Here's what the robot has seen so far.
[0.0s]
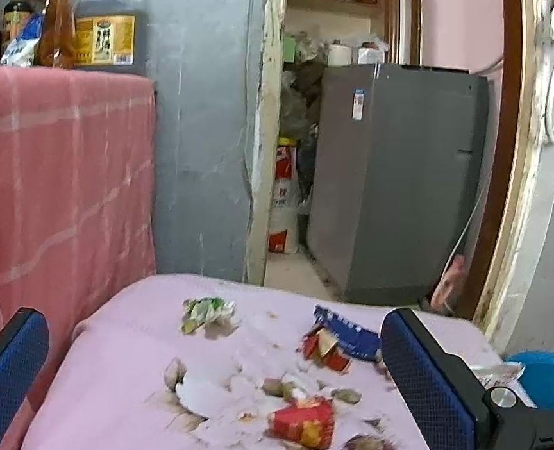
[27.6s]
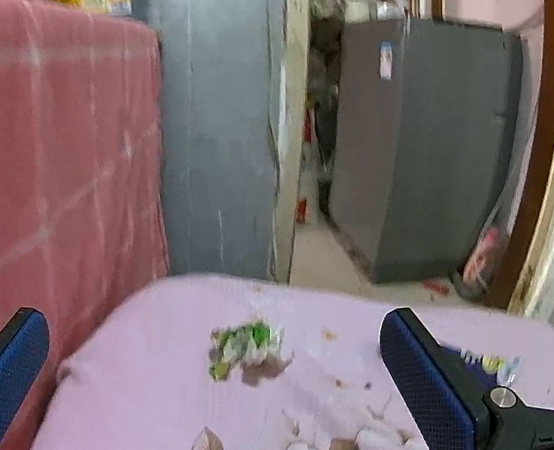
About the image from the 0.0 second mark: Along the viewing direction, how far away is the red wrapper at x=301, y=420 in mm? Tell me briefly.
Somewhere near 254 millimeters.

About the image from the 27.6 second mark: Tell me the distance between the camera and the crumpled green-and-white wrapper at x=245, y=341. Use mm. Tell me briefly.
235 millimeters.

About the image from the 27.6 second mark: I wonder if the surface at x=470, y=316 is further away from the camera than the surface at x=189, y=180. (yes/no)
No

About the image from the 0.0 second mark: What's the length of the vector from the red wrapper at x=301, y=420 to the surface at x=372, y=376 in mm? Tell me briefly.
approx 126 millimeters

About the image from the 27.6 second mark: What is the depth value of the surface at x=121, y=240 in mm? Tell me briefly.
About 386 millimeters from the camera.

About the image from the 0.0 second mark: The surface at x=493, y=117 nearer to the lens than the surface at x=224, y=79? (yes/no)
No

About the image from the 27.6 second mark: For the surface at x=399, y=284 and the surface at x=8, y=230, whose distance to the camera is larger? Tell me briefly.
The surface at x=399, y=284 is further away.

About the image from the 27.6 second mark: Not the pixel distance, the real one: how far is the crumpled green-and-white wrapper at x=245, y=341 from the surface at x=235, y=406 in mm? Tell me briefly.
Around 41 millimeters, point to point.

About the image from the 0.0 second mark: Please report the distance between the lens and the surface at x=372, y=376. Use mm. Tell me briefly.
Roughly 355 millimeters from the viewpoint.

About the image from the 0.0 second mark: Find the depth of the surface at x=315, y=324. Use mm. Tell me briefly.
I'd say 401 millimeters.

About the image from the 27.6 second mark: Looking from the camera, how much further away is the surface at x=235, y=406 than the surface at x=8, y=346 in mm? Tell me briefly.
It's 140 millimeters deeper.

